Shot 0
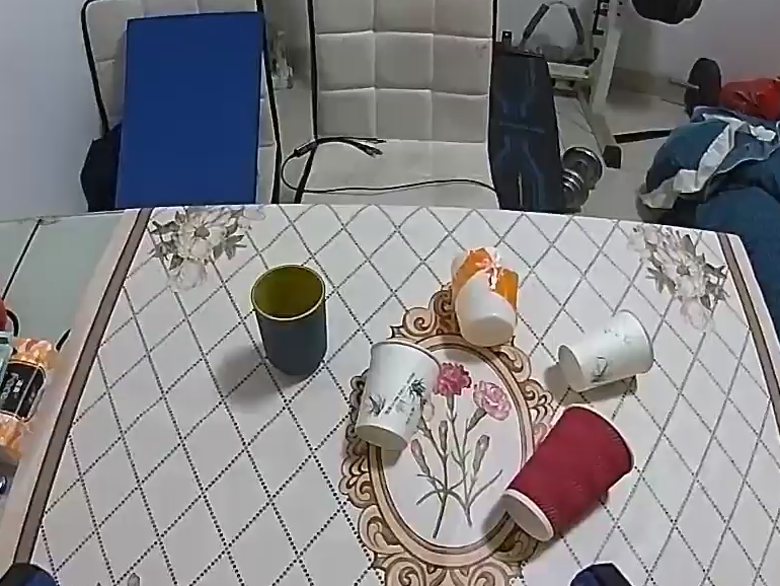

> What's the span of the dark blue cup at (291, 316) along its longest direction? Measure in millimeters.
I'd put the dark blue cup at (291, 316) at 116 mm.
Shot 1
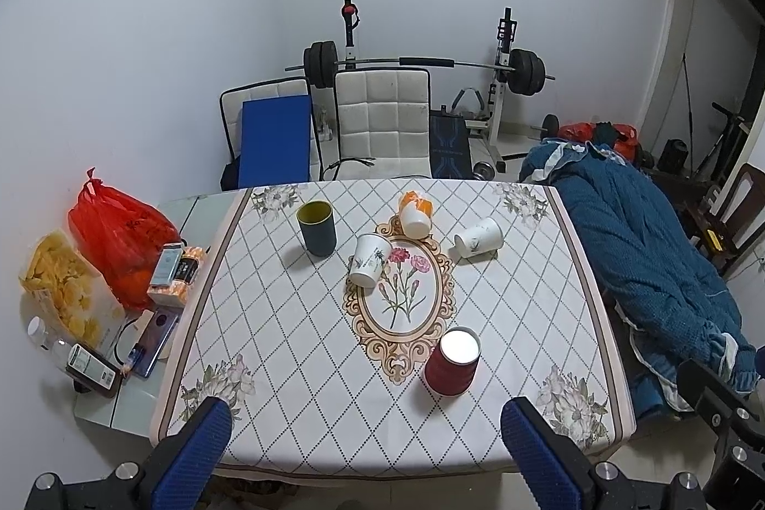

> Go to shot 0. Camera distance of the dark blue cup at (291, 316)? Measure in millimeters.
I'd estimate 635 mm.
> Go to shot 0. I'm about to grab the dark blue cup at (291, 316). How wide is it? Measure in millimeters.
Something like 67 mm.
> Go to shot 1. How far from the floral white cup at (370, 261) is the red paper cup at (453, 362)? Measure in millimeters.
I get 262 mm.
